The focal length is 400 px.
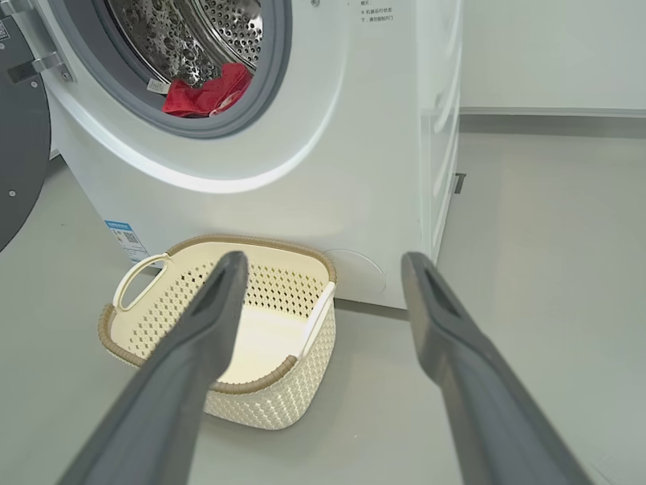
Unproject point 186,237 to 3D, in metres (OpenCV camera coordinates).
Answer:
(-0.233, -0.010, 0.669)

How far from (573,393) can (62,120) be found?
818 millimetres

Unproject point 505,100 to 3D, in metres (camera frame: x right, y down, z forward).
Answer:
(0.430, -0.336, 0.963)

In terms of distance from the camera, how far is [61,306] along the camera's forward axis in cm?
78.6

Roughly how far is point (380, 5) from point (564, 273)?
1.752ft

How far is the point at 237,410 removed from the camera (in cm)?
49.3

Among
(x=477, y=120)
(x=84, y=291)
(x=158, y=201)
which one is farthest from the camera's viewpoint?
(x=477, y=120)

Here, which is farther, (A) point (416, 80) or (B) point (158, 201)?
(B) point (158, 201)

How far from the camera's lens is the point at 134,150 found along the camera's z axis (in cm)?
60.5

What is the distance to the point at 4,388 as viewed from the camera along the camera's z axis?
2.092 ft

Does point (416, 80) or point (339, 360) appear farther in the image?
point (339, 360)

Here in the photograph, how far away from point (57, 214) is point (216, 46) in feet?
2.492

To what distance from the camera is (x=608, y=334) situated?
56.7cm

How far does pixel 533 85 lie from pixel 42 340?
1.163 metres

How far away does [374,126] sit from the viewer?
0.440 m

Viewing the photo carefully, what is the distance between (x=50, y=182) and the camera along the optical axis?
4.198 ft

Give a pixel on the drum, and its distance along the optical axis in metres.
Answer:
(181, 4), 0.678 metres

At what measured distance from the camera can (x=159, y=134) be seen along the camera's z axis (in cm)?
57.2
